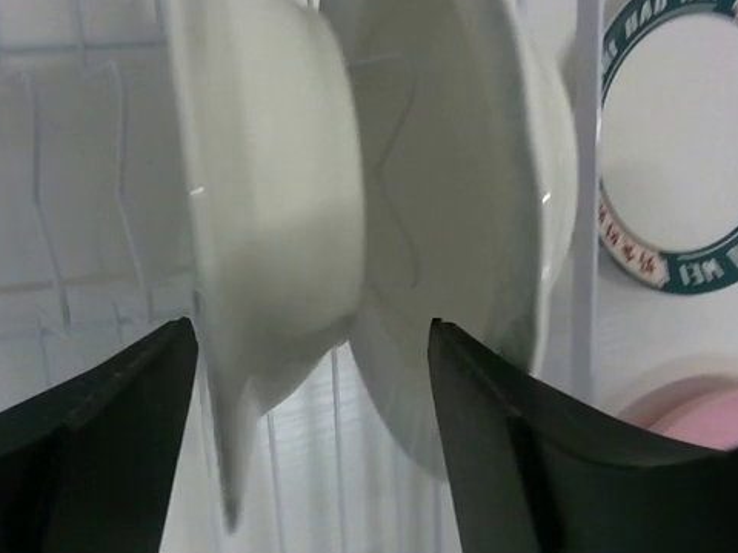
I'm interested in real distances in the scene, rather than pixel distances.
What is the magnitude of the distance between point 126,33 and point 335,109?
0.153 meters

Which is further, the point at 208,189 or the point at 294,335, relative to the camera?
the point at 294,335

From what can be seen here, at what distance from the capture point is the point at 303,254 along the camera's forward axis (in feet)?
0.422

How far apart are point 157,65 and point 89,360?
13.2 cm

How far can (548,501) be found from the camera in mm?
68

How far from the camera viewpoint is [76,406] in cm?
8.9

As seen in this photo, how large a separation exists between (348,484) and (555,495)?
0.271 m

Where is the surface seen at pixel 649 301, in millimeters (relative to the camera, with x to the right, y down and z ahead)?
(164, 15, 362)

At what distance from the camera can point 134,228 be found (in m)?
0.256

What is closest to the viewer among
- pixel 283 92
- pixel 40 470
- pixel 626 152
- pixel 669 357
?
pixel 40 470

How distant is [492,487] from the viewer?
0.092 metres

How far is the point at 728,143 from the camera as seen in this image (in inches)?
13.95

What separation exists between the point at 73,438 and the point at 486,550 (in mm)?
64

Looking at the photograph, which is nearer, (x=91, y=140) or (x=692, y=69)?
(x=91, y=140)

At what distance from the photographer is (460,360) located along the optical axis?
0.115m

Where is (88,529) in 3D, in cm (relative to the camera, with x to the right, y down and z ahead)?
(-4.0, 3.6, 8.5)

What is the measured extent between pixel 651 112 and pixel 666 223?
2.51 inches

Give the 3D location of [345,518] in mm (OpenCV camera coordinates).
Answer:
(-13, 127, 320)

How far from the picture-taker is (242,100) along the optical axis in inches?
4.49

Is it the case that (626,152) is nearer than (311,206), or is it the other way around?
(311,206)

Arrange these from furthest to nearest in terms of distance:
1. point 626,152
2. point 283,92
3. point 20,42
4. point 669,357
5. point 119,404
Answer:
point 669,357 → point 626,152 → point 20,42 → point 283,92 → point 119,404

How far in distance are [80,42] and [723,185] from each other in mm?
349

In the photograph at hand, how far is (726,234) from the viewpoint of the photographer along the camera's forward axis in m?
0.366
